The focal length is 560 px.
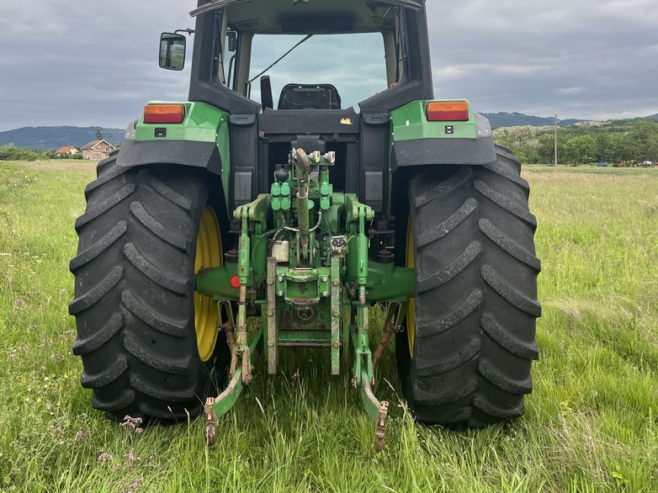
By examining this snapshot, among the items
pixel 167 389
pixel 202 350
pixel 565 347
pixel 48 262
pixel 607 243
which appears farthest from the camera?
pixel 607 243

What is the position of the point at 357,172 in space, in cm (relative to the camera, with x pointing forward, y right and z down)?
(327, 16, -44)

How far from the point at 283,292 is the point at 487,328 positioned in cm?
89

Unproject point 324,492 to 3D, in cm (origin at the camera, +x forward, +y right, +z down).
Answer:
(215, -2, 93)

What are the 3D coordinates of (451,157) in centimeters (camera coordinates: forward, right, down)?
(253, 55, -40)

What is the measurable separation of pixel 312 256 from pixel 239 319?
0.46 meters

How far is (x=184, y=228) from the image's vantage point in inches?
100

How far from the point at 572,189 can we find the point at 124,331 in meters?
18.3

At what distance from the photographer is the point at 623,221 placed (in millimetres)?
9522

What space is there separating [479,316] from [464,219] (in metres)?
0.42

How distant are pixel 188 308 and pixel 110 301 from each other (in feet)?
1.11

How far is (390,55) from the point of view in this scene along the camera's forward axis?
3860 millimetres

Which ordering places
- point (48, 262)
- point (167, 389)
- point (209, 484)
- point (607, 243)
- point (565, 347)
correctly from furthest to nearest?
point (607, 243), point (48, 262), point (565, 347), point (167, 389), point (209, 484)

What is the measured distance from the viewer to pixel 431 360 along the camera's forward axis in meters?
2.43

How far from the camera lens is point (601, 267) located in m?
5.99

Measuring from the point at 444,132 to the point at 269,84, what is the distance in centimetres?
180

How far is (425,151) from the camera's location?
2557 millimetres

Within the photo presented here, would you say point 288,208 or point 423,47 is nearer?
point 288,208

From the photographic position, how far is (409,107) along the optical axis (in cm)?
294

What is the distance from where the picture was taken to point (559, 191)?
17.3 metres

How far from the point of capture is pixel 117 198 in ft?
8.40

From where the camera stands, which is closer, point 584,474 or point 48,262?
point 584,474
